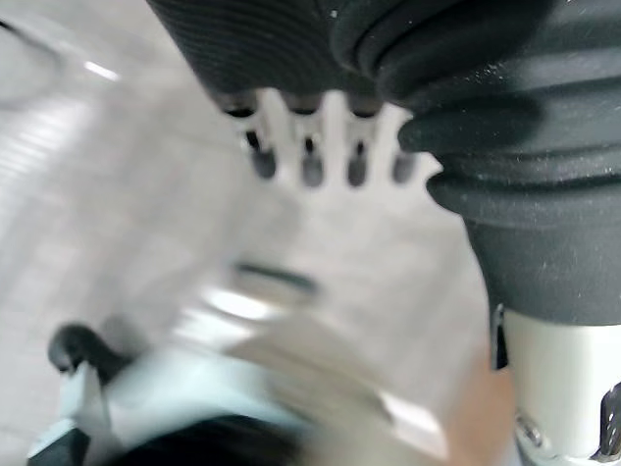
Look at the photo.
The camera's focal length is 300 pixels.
**Give me the depth of the surface at x=444, y=189.**
6.6 cm

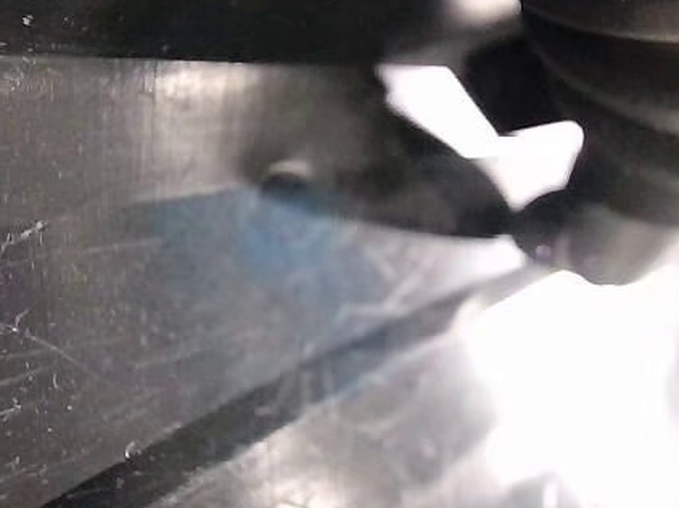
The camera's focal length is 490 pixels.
**Give me the depth of the surface at x=23, y=415.**
6.7 cm

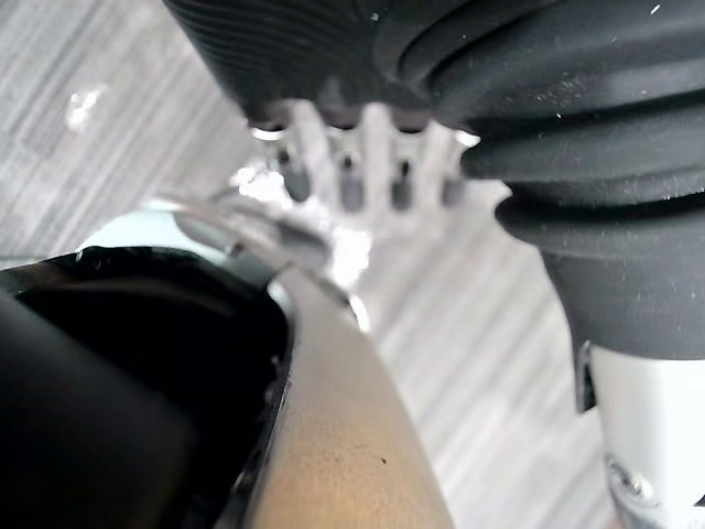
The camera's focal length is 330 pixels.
**Give me the depth of the surface at x=381, y=435.**
6.7 cm

